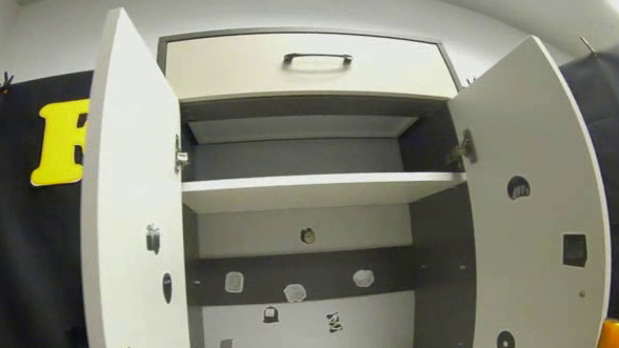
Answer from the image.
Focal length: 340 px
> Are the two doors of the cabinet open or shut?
Both of the doors are wide open.
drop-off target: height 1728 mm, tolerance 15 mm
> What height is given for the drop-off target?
1728 mm
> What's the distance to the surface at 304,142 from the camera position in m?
Roughly 0.798 m
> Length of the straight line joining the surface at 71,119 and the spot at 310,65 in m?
Roughly 0.622 m
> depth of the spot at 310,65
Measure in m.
Roughly 0.567 m
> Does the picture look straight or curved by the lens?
Curved, like a wide-angle lens.
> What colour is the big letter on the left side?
The letter is yellow.
